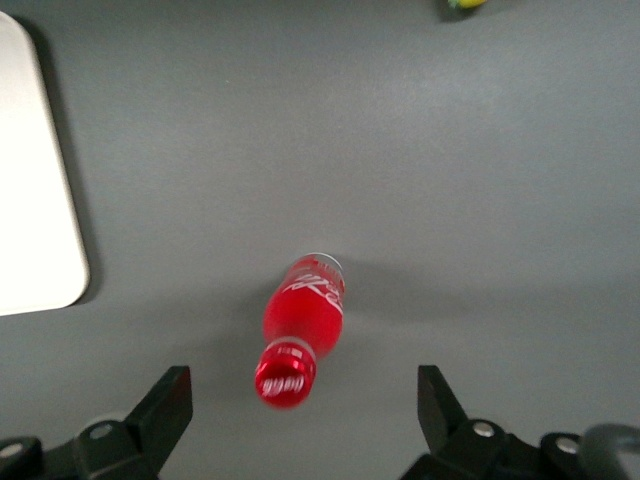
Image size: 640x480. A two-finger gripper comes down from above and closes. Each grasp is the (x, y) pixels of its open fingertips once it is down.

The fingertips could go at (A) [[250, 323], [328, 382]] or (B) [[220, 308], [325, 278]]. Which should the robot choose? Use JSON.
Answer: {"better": "A", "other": "misses"}

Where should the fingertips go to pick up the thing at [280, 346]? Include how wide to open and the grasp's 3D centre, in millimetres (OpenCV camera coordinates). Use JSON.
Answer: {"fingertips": [[246, 333], [340, 352]], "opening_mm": 47, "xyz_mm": [-15, 50, 189]}

